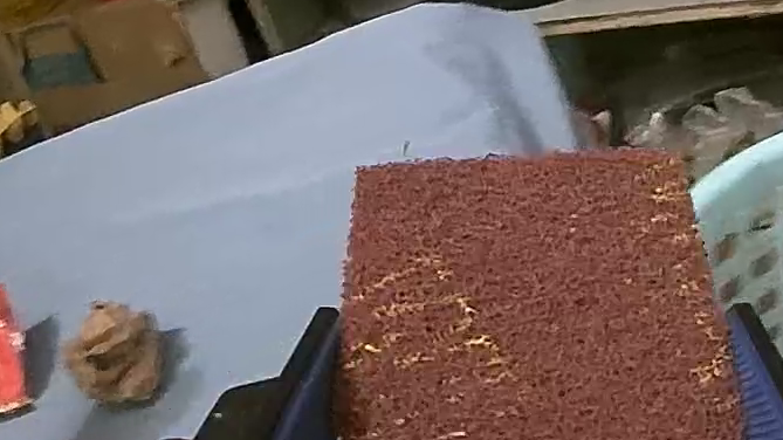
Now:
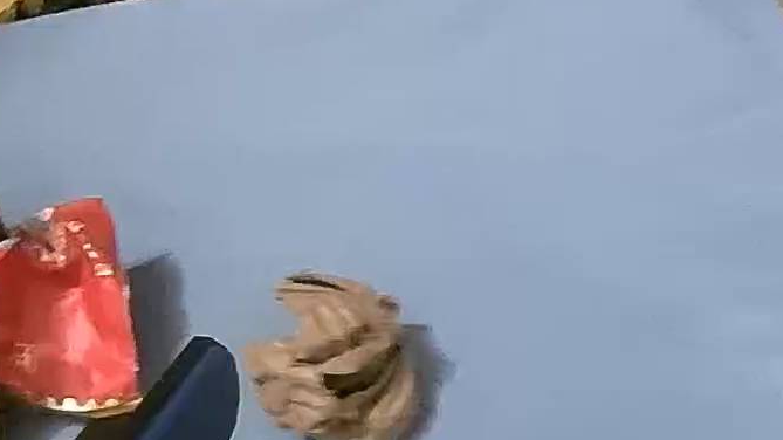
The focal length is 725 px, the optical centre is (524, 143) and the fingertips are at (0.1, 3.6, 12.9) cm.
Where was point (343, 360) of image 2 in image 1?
[101, 346]
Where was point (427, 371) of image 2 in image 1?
[173, 353]
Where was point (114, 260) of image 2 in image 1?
[8, 319]
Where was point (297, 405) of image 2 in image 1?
[83, 376]
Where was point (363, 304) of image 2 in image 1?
[119, 315]
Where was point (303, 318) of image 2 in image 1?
[85, 326]
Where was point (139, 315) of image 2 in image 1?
[32, 352]
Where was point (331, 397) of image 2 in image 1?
[94, 369]
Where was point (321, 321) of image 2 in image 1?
[92, 326]
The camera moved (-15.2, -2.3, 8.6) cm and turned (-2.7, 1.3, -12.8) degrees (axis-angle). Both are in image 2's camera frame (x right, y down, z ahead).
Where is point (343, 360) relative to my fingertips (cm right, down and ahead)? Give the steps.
In image 1: (101, 346)
Lens distortion: too large to triangulate
Estimated depth ≈ 17.2 cm
Right of the camera ≈ -4.6 cm
Down from the camera ≈ 5.4 cm
From the fingertips = (right, down, depth) − fingertips = (-4.6, 5.4, 17.2) − (0.1, 3.6, 12.9) = (-4.7, 1.8, 4.3) cm
Would closing now pinch that exact spot? no
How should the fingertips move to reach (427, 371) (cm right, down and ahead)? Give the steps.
In image 1: (173, 353)
Lens distortion: too large to triangulate
Estimated depth ≈ 20.6 cm
Right of the camera ≈ -2.9 cm
Down from the camera ≈ 6.8 cm
From the fingertips = (right, down, depth) − fingertips = (-2.9, 6.8, 20.6) − (0.1, 3.6, 12.9) = (-3.0, 3.2, 7.7) cm
Would closing now pinch that exact spot? no
